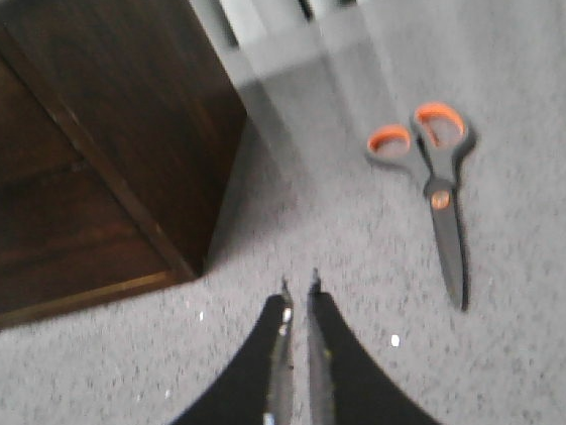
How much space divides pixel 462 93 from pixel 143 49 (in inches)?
9.92

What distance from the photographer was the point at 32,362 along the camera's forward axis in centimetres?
37.0

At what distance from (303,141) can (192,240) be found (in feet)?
0.49

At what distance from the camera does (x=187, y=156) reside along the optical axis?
1.262 ft

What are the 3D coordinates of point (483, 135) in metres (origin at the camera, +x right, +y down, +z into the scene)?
(0.143, -0.055, 0.348)

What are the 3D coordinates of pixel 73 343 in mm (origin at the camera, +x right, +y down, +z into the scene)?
(-151, 94, 366)

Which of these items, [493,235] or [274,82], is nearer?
[493,235]

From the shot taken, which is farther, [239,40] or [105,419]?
[239,40]

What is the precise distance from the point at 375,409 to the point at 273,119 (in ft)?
1.50

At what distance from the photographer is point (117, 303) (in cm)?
38.1

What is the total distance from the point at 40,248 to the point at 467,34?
41.8 centimetres

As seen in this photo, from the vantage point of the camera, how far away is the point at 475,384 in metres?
0.22

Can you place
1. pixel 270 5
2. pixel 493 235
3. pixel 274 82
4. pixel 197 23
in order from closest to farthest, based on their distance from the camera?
1. pixel 493 235
2. pixel 197 23
3. pixel 274 82
4. pixel 270 5

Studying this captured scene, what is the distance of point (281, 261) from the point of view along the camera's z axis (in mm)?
338

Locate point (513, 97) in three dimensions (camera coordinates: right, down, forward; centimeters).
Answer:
(17.4, -8.7, 36.7)

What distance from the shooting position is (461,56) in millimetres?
447

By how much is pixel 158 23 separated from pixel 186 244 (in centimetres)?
17.7

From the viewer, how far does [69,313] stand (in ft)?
1.30

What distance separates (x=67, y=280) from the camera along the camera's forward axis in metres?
0.36

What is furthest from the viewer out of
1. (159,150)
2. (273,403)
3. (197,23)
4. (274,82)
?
(274,82)

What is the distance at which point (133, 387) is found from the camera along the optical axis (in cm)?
31.0

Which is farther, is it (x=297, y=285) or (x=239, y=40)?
(x=239, y=40)

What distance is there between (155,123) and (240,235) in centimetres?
10.3
